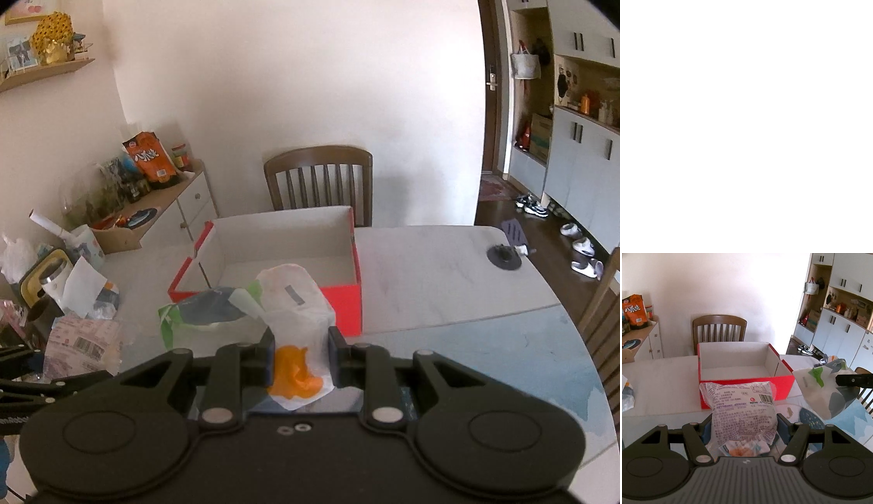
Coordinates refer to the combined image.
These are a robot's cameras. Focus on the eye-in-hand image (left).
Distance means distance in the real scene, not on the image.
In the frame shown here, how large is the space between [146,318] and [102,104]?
1.047 m

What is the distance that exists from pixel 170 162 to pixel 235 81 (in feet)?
1.374

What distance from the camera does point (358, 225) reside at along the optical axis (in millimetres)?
1291

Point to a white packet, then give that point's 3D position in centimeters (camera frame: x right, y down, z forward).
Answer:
[295, 306], at (-0.4, 1.9, 13.4)

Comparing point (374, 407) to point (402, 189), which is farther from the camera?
point (402, 189)

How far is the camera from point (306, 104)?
1037 mm

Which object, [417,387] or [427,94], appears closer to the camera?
[417,387]

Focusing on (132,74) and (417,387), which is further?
(132,74)

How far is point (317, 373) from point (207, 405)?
0.245 ft

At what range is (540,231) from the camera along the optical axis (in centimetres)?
173.9

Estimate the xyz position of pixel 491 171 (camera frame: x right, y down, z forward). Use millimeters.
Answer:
(2073, -1030, 2582)

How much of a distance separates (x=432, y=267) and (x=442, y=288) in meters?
0.058

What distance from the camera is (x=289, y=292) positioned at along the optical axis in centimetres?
14.0

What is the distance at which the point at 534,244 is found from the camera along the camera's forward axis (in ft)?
5.390

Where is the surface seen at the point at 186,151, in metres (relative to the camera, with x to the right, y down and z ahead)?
(-0.517, -0.501, 1.129)

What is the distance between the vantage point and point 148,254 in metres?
0.713

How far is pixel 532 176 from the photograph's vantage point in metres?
1.967

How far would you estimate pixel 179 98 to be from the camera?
101.7 centimetres
